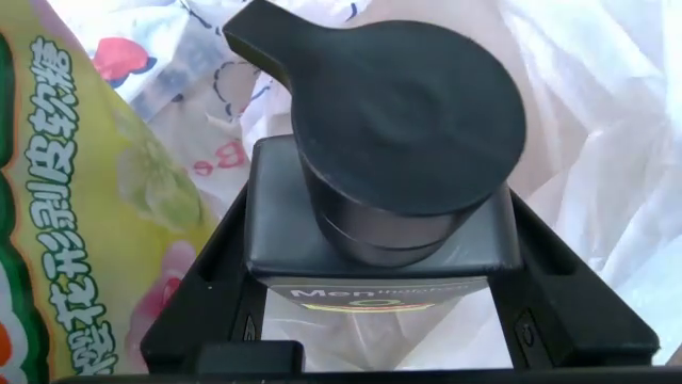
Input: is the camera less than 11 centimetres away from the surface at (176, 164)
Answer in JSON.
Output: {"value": false}
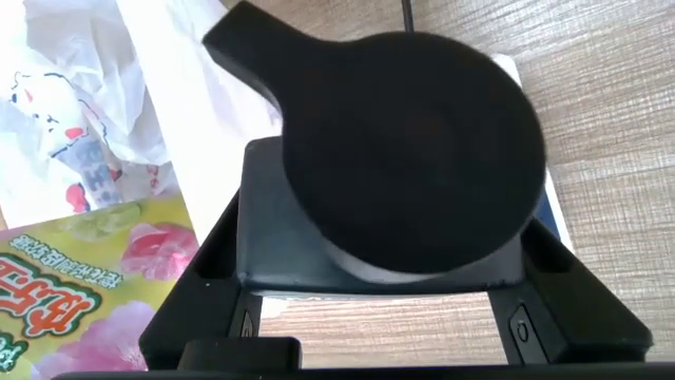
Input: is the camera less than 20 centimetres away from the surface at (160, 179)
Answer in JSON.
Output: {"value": false}
